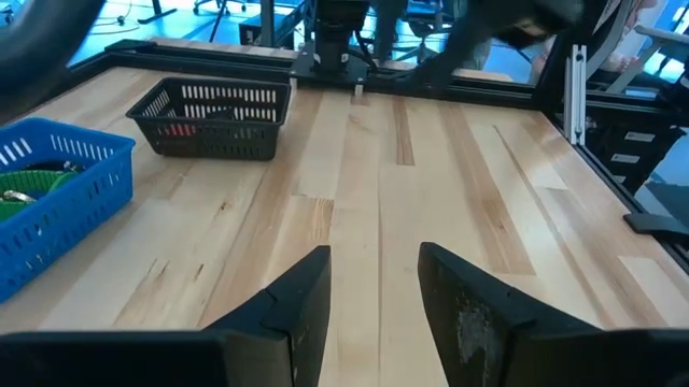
### Which side of the blue basket at (x=56, y=221) would you tap to send it toward the middle of the picture, left or right?
Left

### Placing a thin print of this photo face up on a lightbox and looking down, which side would the blue basket at (x=56, y=221) appear on: right or left?
Left

